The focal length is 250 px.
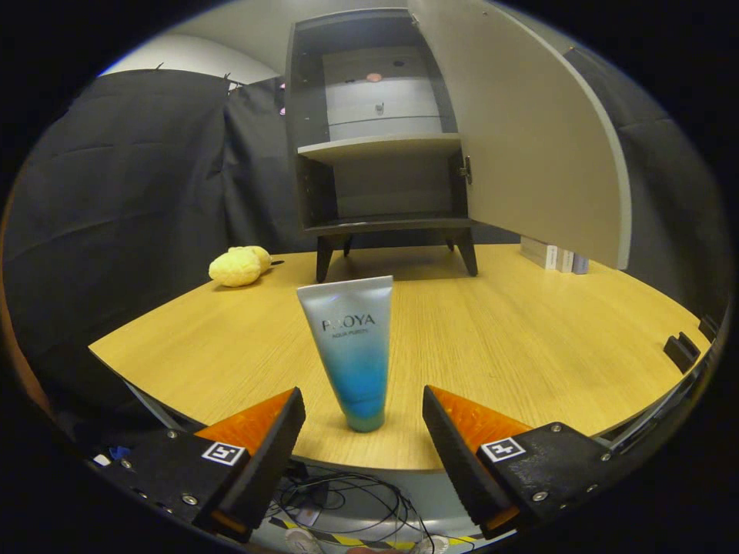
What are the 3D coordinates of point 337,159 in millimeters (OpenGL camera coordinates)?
(-75, 322, -540)

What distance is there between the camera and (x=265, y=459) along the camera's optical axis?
0.067 meters

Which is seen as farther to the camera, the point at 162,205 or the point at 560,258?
the point at 162,205

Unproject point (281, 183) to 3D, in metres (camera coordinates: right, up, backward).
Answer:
(-0.350, 0.433, -0.906)

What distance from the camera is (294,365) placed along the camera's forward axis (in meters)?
0.241

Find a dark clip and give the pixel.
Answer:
(681, 352)

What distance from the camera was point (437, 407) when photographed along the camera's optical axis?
11.1 centimetres

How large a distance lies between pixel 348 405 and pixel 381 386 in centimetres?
2.6

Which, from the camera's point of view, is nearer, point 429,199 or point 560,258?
point 560,258

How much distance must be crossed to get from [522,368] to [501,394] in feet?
0.154

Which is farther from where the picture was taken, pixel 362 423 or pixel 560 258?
pixel 560 258

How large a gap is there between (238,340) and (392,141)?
45.3cm

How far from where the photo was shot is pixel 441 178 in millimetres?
629

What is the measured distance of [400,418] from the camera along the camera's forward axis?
160 millimetres

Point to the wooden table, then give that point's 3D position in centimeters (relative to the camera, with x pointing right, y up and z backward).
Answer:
[529,346], at (17.4, -8.4, -22.4)

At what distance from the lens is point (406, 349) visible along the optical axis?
0.258 meters

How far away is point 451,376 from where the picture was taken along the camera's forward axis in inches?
8.03

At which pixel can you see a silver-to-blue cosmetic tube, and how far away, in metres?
(352,350), 0.123 metres

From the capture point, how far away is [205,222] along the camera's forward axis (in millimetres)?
865

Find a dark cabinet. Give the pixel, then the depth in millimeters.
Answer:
(378, 138), 398 millimeters

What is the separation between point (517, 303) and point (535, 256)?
279 mm

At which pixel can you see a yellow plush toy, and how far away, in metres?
(239, 265), 0.516 metres
